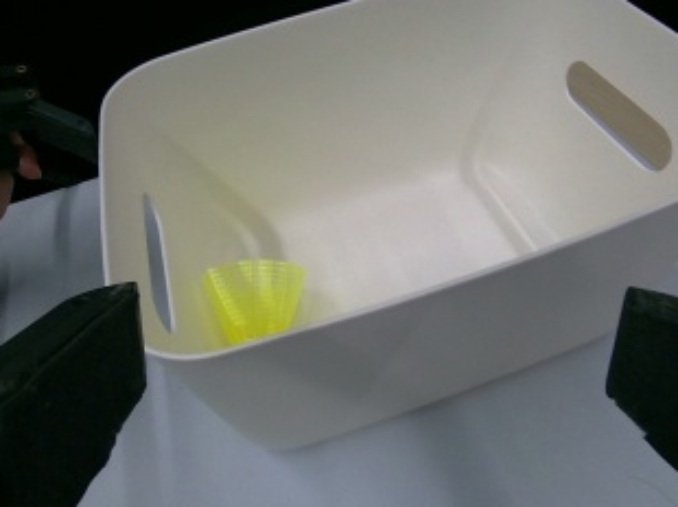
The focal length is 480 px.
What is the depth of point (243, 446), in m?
0.274
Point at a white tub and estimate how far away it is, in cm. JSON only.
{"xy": [484, 154], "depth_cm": 36.2}
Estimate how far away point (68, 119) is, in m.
0.253
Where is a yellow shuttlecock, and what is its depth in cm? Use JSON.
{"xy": [252, 287], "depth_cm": 28.5}
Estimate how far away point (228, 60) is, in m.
0.260
